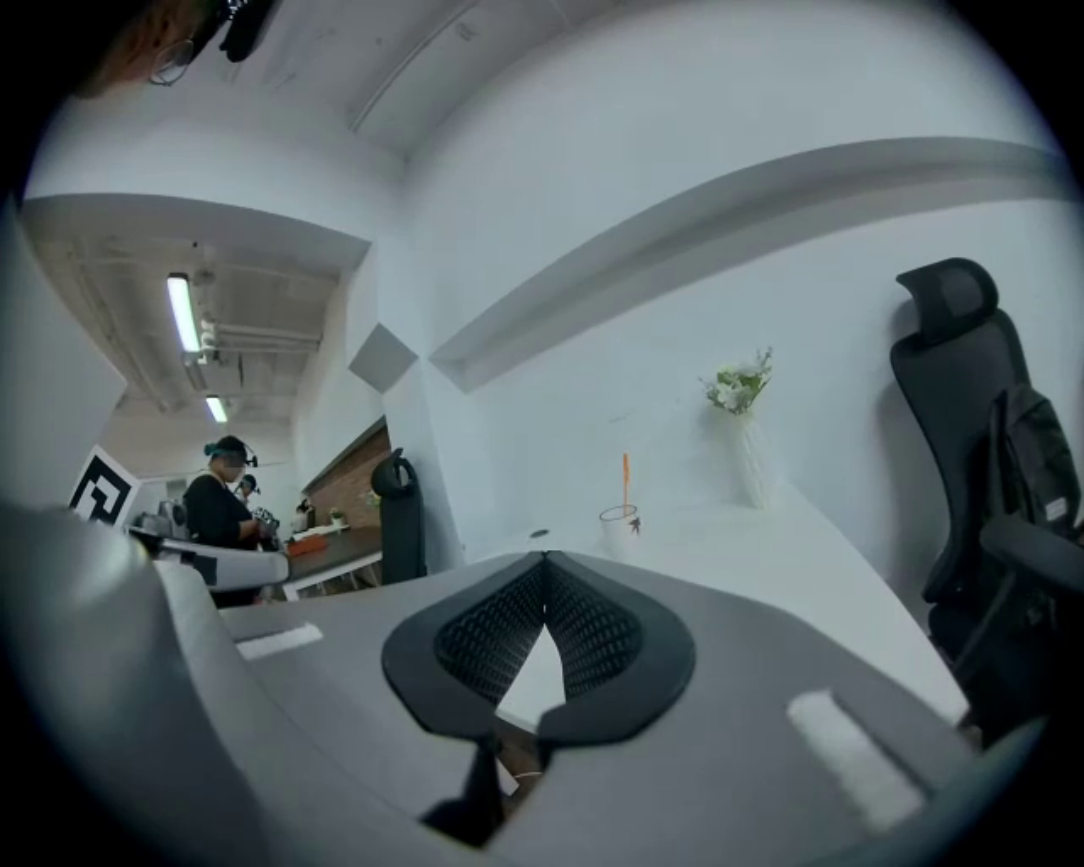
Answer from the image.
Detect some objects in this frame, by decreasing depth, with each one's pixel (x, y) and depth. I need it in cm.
1. black office chair: [395, 480], 78.1 cm
2. white cup: [620, 525], 44.5 cm
3. white vase: [757, 469], 43.0 cm
4. white flower bouquet: [734, 390], 42.1 cm

